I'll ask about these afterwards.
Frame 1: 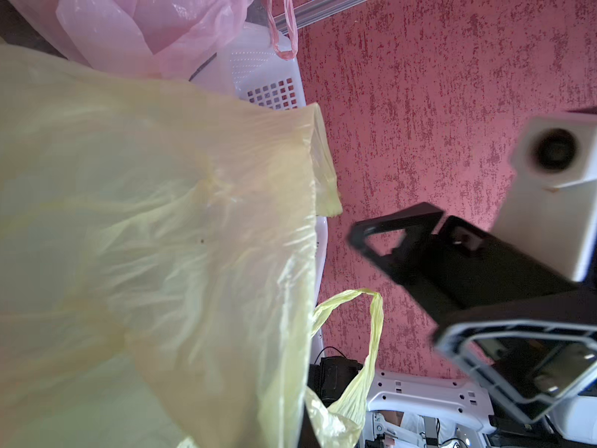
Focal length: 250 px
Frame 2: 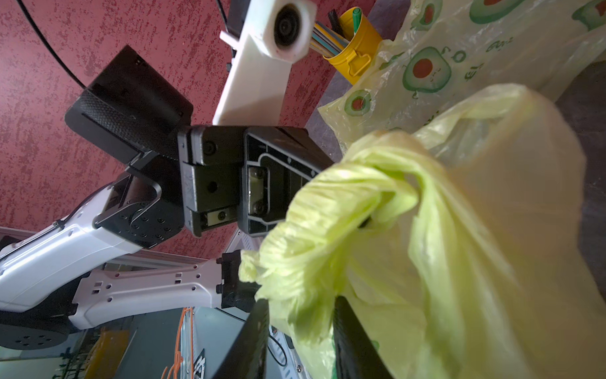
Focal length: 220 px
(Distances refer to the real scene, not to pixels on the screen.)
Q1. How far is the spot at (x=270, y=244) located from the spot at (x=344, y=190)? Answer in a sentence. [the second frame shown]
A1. It comes to 1.2 in.

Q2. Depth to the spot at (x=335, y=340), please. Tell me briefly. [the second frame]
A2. About 3.4 in.

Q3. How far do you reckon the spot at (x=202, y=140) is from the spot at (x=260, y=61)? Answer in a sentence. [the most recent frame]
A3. My estimate is 2.3 in.

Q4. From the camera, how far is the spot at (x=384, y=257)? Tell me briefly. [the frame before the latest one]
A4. Somewhere near 8.1 in.

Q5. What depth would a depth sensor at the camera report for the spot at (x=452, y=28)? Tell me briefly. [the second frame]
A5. Estimated at 12.1 in.

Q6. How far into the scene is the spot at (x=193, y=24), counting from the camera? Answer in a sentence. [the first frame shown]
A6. It's 7.1 in away.

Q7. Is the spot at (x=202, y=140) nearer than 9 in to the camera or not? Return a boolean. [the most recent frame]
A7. true

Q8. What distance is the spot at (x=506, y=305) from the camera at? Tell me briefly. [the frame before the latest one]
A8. Around 4.9 in.

